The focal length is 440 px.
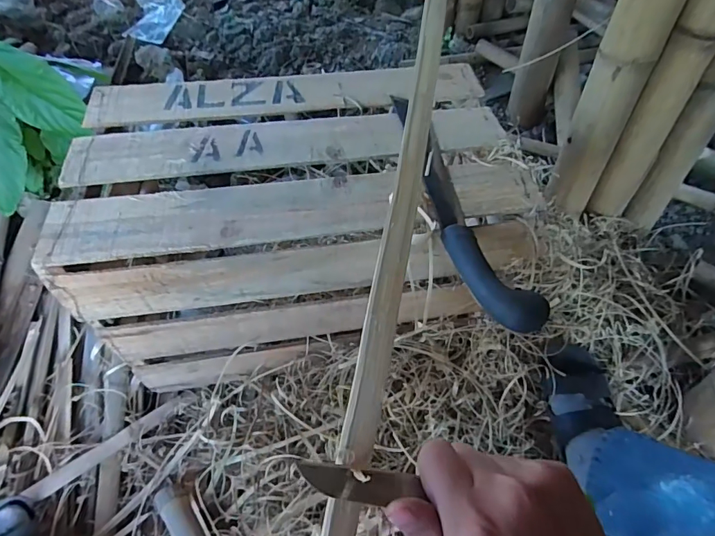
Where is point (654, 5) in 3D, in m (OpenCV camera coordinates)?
(0.390, -0.345, 0.581)

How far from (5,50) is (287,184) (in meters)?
0.660

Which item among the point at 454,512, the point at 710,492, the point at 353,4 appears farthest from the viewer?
the point at 353,4

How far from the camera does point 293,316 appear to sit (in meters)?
0.625

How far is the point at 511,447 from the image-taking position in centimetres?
66.6

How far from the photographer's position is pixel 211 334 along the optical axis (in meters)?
0.628

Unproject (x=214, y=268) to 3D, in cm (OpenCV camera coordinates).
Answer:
(-16.8, 0.0, 52.0)

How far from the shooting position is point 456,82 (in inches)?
27.57

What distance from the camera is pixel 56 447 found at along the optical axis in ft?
2.257

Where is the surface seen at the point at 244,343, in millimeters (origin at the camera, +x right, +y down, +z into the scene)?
(-169, 112, 659)

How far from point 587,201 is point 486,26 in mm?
889

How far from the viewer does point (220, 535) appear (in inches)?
24.24

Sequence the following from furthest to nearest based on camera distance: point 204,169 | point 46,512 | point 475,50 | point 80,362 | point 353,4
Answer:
1. point 353,4
2. point 475,50
3. point 80,362
4. point 46,512
5. point 204,169

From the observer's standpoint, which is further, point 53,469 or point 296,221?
point 53,469

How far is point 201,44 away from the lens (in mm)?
1426

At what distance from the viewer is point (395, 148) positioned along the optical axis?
58.3 cm

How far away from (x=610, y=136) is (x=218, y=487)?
861 millimetres

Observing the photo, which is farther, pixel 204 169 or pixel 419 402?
pixel 419 402

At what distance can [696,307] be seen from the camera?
81.3 centimetres

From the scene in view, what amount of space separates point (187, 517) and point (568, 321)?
2.077 ft

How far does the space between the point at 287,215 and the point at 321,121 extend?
18.5 centimetres

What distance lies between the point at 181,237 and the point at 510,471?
41.7 cm
